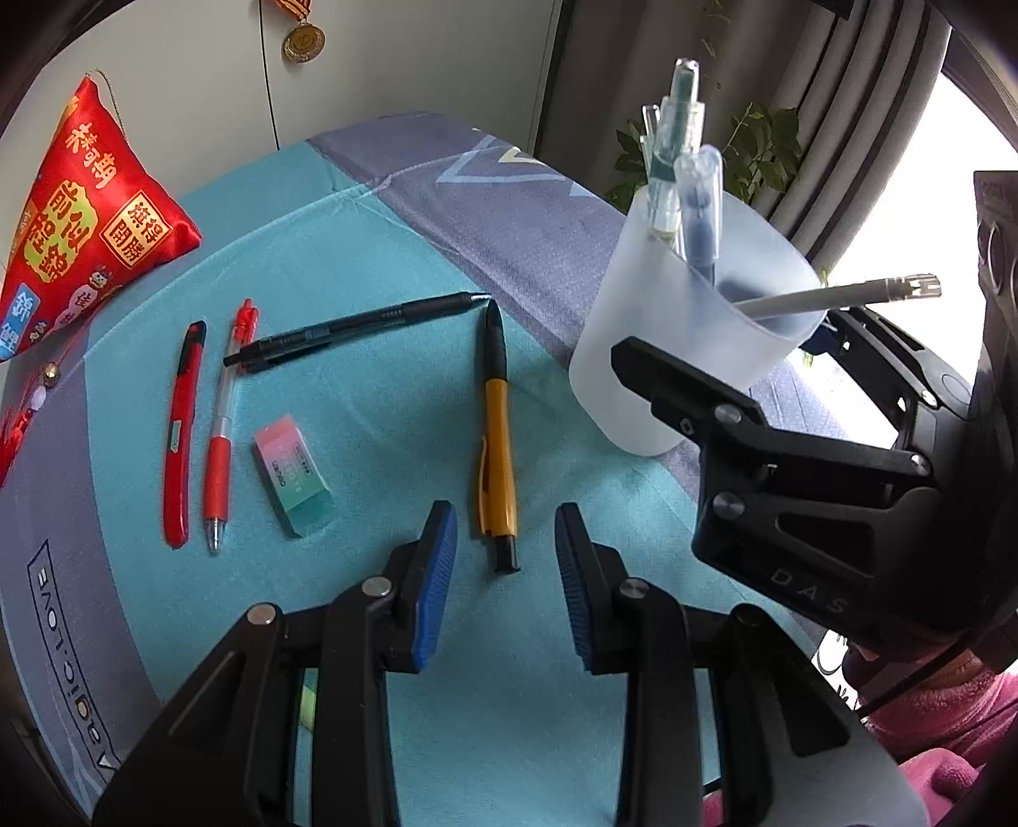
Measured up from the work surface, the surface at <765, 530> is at 8.5 cm.
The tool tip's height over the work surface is 1.6 cm.
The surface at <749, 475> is 7.6 cm above the work surface.
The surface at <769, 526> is 8.6 cm above the work surface.
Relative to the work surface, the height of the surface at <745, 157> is 1.6 cm.
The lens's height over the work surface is 14.6 cm.
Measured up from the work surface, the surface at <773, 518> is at 8.6 cm.
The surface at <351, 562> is 0.0 cm above the work surface.
